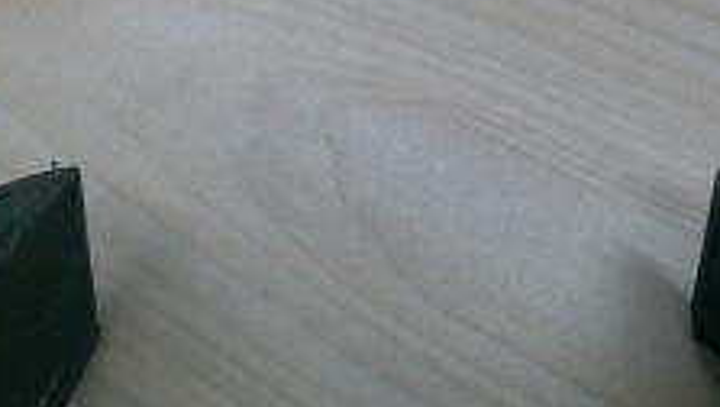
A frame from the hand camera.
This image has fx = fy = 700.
[INFO] 3D dist point (343, 285) to point (192, 8) (inches): 2
[INFO] viewer distance to point (343, 285) (inches): 4
[INFO] lens-to-point (137, 14) distance (inches): 5
[INFO] depth reading for point (463, 46) (inches): 5
[INFO] point (198, 363) camera depth (inches): 4
[INFO] point (137, 14) → point (285, 221) length (inches): 2
[INFO] 3D dist point (198, 363) to point (463, 46) (inches): 3
